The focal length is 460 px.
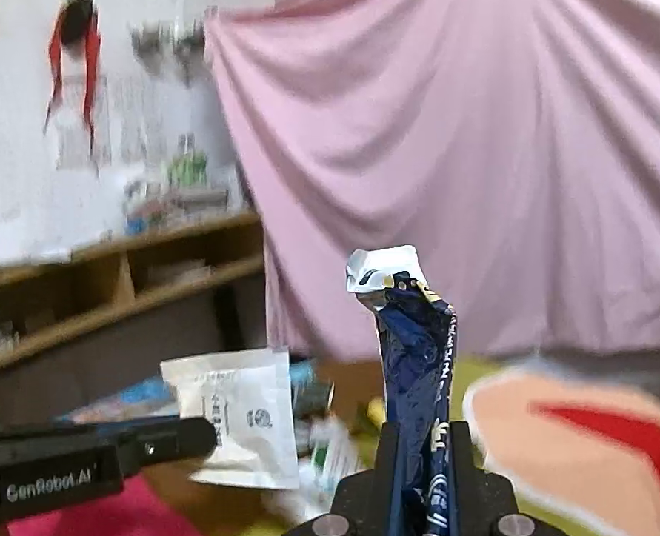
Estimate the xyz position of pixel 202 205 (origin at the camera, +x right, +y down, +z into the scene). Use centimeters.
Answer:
(-36.1, -17.9, 124.4)

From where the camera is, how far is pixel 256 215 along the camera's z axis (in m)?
1.262

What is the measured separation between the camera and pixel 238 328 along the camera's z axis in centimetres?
159.0

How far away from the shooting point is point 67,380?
1.128 m

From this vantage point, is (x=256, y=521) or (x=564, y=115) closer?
(x=256, y=521)

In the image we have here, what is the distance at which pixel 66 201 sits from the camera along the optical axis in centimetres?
115.0

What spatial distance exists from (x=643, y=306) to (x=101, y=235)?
144.9 cm

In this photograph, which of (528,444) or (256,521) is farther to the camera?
(528,444)

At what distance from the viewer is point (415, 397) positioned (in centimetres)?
12.7

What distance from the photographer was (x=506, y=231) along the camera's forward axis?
1020 millimetres

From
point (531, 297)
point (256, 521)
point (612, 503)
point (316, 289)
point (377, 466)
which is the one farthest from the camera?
point (316, 289)

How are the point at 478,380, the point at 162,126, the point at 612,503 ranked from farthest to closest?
the point at 162,126 > the point at 478,380 > the point at 612,503

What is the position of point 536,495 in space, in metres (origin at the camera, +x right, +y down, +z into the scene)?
(0.110, 0.124, 0.207)

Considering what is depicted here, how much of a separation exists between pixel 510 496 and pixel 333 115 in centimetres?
118.8

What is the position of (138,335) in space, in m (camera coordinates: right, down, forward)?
(-0.614, 0.192, 1.349)

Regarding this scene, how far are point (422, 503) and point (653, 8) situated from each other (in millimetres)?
1132

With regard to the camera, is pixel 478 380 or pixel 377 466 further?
pixel 478 380

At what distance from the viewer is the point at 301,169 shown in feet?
3.975

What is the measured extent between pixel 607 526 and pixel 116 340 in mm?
1371

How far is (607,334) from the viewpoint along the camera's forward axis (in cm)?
91.3

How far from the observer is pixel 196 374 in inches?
8.32

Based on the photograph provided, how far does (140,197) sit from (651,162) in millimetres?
1343

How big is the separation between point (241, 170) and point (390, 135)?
0.459 m
